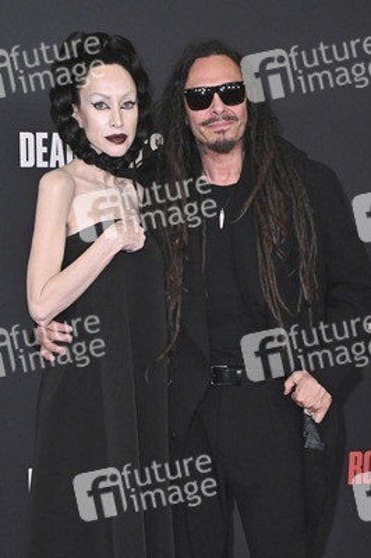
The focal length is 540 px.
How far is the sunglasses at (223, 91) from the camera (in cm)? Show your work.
Opposite edges: (185, 101), (246, 92)
Actual size ≈ 14.9 cm
Size in the image = √((246 − 185)² + (101 − 92)²) = 62 px
Depth = focal length × actual size ÷ size in the image = 540 × 14.9 ÷ 62 = 129.8 cm
